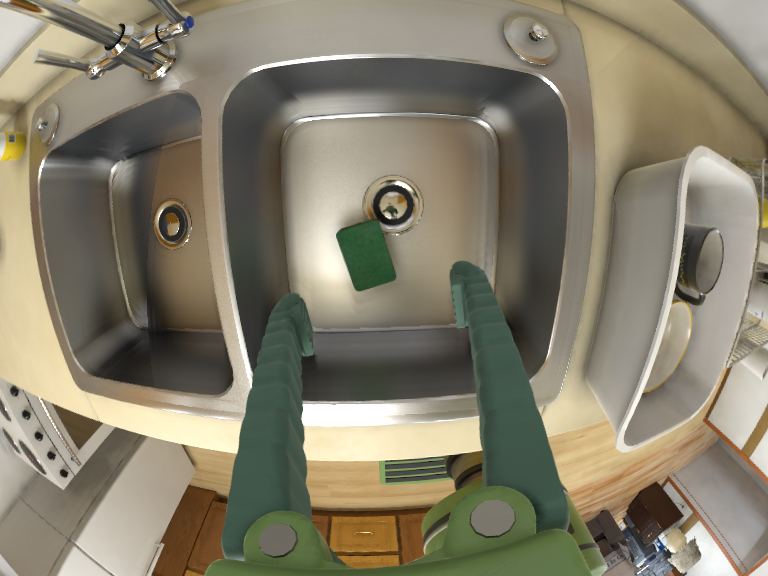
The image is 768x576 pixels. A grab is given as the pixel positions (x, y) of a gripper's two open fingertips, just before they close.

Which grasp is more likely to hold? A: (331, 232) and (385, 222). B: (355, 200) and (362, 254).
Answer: A

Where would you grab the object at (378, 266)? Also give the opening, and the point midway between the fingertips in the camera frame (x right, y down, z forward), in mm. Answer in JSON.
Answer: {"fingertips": [[339, 261], [394, 244]], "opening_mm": 87, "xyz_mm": [-26, -52, 450]}

